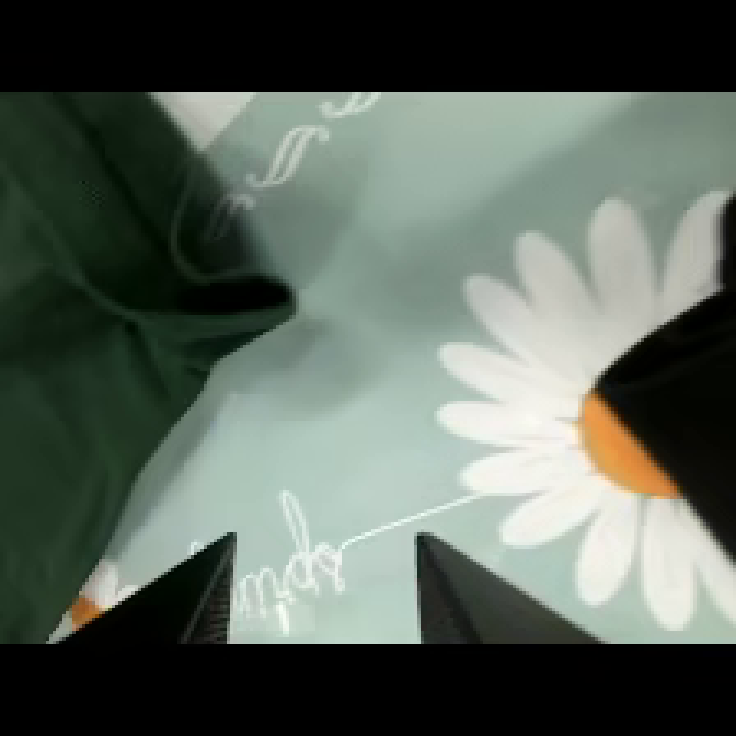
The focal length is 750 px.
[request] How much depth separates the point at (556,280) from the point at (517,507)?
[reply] roughly 37 millimetres
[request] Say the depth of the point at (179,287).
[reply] roughly 270 millimetres
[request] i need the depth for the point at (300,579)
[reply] roughly 312 millimetres
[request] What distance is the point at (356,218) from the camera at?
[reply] roughly 227 millimetres
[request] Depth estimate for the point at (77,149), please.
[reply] roughly 268 millimetres
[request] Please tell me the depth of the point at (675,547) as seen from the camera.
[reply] roughly 217 millimetres
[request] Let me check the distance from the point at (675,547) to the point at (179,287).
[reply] roughly 182 millimetres
